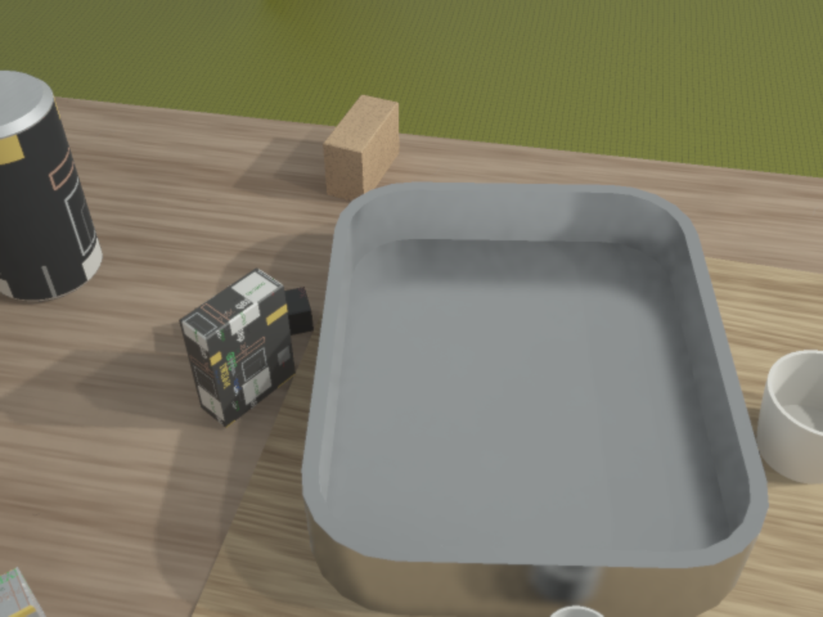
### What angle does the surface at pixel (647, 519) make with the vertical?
approximately 90°

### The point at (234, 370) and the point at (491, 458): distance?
approximately 137 mm

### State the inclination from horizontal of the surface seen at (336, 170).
approximately 90°

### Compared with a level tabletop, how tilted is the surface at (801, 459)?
approximately 83°

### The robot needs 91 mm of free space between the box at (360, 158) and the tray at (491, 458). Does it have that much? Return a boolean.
false

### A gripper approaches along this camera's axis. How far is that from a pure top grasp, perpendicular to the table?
approximately 45°

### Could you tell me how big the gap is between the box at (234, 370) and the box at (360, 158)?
approximately 146 mm

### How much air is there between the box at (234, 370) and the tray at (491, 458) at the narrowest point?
approximately 18 mm

